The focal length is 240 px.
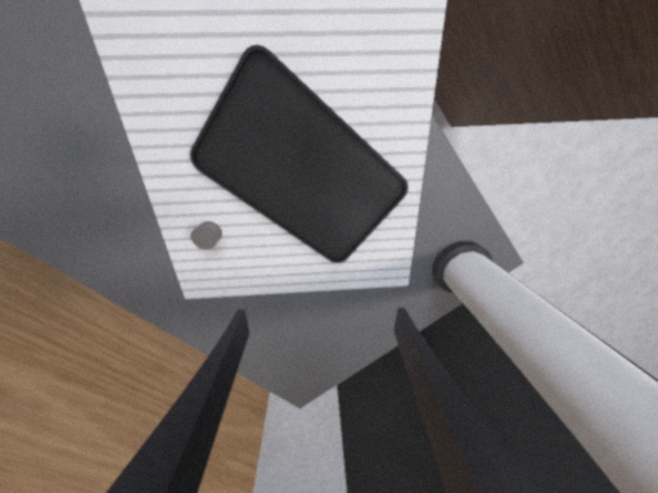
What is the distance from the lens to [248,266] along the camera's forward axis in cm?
37.5

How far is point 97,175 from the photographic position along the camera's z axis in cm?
30.6

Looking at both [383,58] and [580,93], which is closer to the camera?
[383,58]

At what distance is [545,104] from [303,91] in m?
0.67

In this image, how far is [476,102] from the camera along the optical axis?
0.80 m

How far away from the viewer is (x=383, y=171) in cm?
32.2

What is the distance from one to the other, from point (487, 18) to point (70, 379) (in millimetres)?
1107

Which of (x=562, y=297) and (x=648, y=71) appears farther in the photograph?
(x=562, y=297)

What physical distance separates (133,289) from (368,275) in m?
0.38

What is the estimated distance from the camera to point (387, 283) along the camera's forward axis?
0.40 m

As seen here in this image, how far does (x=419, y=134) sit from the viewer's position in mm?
308

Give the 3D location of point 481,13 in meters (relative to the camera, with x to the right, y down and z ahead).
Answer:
(0.357, -0.547, 0.561)

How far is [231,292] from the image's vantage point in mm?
393

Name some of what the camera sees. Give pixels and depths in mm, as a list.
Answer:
- tray (294,158): 309 mm
- cap (206,235): 324 mm

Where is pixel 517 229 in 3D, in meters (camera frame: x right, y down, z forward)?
(1.020, -0.094, 1.296)

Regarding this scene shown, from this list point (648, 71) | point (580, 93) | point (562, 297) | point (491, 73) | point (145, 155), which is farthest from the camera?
point (562, 297)

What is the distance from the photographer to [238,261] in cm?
37.0

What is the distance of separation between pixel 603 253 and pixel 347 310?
1.85 metres
